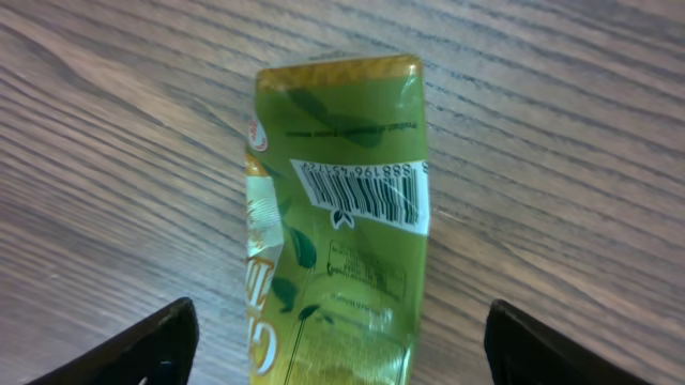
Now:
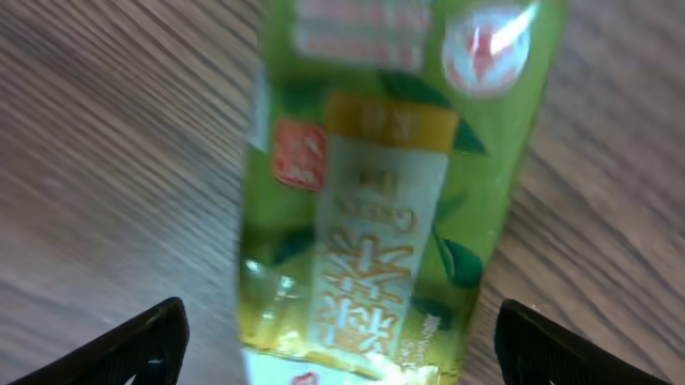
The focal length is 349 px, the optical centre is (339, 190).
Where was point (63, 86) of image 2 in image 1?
out of view
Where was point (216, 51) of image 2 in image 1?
[61, 154]
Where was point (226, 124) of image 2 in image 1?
[82, 205]
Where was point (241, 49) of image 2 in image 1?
[79, 149]
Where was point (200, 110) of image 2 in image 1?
[60, 199]
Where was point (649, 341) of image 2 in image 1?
[459, 299]
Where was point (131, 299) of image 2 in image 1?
[38, 369]
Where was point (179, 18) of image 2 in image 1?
[28, 137]
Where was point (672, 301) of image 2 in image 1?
[459, 261]
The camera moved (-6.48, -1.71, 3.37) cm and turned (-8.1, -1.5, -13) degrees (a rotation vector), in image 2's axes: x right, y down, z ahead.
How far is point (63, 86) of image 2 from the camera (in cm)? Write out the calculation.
Same point in image 1: out of view, so can't triangulate
Depth by eye ≈ 11.2 cm
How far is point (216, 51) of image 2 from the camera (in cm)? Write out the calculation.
Same point in image 1: (61, 154)
Lens distortion: small
Corrected for the turn = (61, 154) rotated by (8.1, 1.5, 13) degrees = (86, 42)
Disparity in x = 86 - 216 = -130 px
Pixels from centre = 86 - 339 = -253 px
Depth = (focal length · move right - pixels from centre · move ahead) / disparity = (349 · (-6.48) - (-253) · 3.37) / (-130) = (-2261.52 - (-852.61)) / (-130) = -1408.91 / (-130) = 10.8 cm
